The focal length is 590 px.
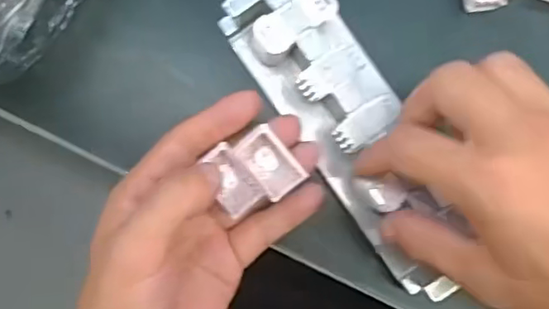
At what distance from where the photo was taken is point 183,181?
0.824 ft

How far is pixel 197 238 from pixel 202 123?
5.9cm

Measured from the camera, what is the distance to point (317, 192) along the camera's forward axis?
0.298m

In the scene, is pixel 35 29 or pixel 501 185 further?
pixel 35 29

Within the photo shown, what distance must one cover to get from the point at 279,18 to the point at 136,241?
135 millimetres

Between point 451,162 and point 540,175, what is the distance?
0.032m

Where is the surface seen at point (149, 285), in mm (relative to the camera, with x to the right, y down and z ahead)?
(-53, 55, 244)

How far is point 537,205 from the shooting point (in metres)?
0.224

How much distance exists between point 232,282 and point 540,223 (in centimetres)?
14.6

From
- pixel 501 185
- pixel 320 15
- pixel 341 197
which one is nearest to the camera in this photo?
pixel 501 185

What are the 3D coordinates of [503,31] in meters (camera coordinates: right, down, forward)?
(0.135, -0.073, 0.356)

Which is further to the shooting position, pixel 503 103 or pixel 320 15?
pixel 320 15

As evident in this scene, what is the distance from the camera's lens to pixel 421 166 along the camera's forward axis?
244 mm

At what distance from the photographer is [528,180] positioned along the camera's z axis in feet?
0.742

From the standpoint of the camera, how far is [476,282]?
250mm

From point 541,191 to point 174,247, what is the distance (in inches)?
6.62

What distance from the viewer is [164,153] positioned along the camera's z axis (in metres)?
0.284

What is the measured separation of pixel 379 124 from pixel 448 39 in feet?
0.279

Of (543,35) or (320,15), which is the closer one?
(320,15)

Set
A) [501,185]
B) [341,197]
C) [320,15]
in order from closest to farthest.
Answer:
1. [501,185]
2. [320,15]
3. [341,197]

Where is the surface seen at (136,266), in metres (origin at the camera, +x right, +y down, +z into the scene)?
(-0.058, 0.047, 0.242)

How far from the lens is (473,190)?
9.13 inches

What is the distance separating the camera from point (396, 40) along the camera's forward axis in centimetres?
35.9
